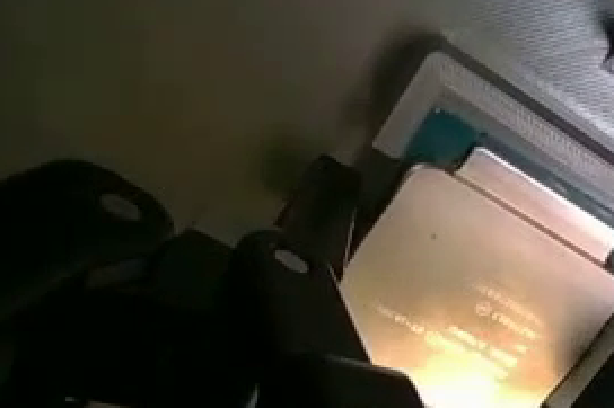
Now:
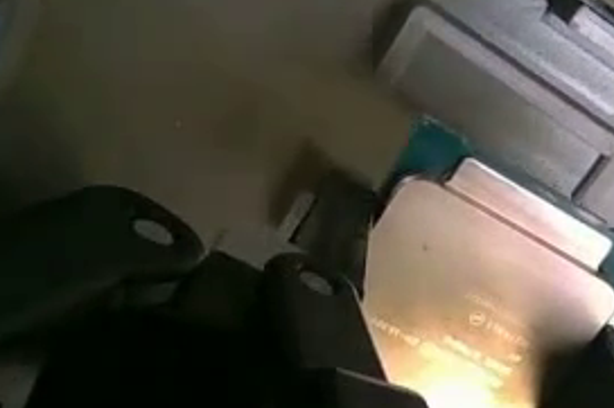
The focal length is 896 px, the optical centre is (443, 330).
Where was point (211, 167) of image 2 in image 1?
hidden
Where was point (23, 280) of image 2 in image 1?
on the gripper
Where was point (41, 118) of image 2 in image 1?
out of view
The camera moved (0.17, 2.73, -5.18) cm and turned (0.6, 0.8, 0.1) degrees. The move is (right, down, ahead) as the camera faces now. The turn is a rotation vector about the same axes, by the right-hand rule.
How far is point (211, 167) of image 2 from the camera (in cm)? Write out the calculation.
Same point in image 1: hidden, so can't triangulate
Depth ≈ 20.9 cm
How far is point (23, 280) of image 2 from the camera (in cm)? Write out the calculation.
Same point in image 1: it moves with the camera, so can't triangulate
Depth ≈ 8.8 cm
